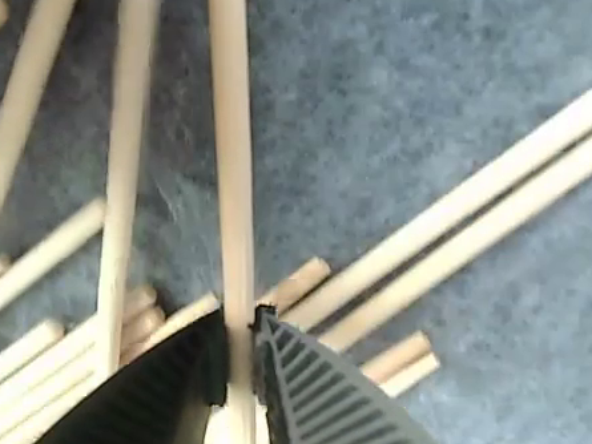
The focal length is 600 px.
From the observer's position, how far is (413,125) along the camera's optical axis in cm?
11.7

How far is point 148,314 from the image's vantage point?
0.435 ft

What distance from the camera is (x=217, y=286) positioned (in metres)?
0.132

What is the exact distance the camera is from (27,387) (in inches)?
5.51

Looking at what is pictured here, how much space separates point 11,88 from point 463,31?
0.271 ft

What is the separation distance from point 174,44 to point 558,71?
0.227 ft

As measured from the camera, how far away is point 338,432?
9.4cm

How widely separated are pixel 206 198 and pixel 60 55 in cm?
3.8

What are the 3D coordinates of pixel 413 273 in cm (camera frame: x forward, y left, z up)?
(12.7, -2.4, -1.1)

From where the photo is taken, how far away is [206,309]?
133 mm

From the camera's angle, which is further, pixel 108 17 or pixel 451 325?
pixel 451 325

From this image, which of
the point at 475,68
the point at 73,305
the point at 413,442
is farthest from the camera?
the point at 73,305

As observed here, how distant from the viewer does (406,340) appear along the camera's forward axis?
0.452 ft

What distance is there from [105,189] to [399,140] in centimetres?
6.0

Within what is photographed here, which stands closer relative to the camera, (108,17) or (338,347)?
(108,17)

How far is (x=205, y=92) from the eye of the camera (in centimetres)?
11.3

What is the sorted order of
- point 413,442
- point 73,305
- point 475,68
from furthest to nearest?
point 73,305 → point 475,68 → point 413,442

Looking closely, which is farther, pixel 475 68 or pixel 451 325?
pixel 451 325

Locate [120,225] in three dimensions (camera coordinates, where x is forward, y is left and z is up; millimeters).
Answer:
(122, 36, -1)

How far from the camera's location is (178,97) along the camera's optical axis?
11.3 centimetres

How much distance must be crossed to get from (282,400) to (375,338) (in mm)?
42

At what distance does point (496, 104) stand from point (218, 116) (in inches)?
2.03

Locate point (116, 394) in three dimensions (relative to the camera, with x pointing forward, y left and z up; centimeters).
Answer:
(10.0, 3.0, -2.9)
